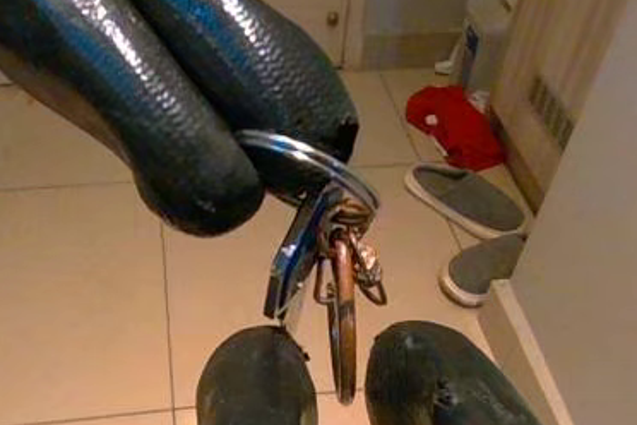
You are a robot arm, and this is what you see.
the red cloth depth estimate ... 4.1 feet.
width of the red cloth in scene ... 0.3 feet.
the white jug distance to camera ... 4.0 feet.
